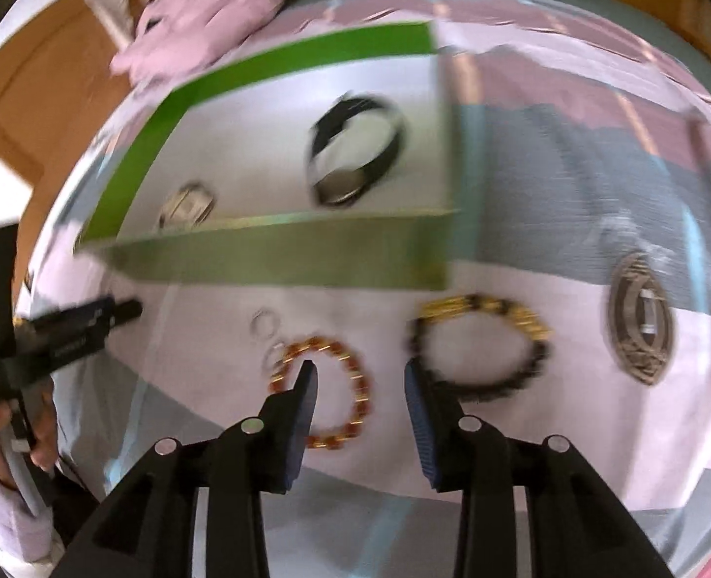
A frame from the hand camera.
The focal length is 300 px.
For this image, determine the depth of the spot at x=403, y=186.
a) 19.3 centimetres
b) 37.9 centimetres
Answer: a) 19.3 centimetres
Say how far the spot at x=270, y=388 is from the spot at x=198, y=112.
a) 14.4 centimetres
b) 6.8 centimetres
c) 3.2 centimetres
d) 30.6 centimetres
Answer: d) 30.6 centimetres
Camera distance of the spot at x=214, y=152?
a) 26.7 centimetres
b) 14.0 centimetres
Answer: a) 26.7 centimetres
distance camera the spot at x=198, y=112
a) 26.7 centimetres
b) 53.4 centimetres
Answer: a) 26.7 centimetres
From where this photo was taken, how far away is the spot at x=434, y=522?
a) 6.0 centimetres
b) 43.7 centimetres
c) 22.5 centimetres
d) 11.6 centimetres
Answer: d) 11.6 centimetres
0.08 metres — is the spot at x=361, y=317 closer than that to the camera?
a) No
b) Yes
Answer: a) No
